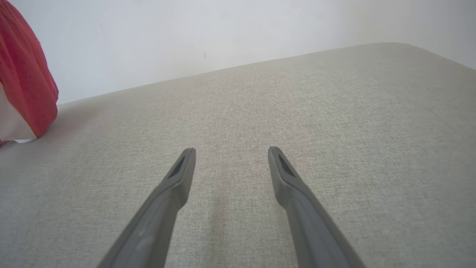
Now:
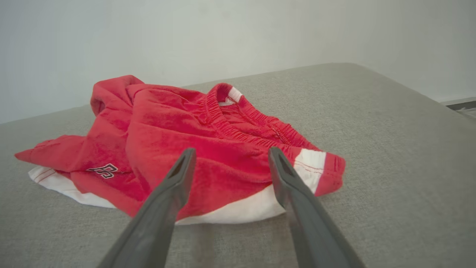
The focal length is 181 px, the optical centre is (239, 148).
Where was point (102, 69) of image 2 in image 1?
[150, 55]
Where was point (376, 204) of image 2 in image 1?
[438, 168]
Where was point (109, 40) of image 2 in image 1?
[157, 27]
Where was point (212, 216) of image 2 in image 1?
hidden
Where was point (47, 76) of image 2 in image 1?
[102, 62]
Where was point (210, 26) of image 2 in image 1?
[252, 9]
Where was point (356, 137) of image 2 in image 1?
[415, 110]
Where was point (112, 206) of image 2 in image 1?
hidden
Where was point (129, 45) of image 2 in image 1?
[175, 31]
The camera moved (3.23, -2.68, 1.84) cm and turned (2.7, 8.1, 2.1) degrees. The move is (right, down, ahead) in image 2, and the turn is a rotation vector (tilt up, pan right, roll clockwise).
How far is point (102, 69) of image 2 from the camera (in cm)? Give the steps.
In image 1: (150, 55)
Lens distortion: too large to triangulate
Depth by eye ~ 52.9 cm
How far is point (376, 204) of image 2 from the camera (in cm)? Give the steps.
In image 1: (438, 168)
Lens distortion: too large to triangulate
Depth by eye ~ 14.5 cm
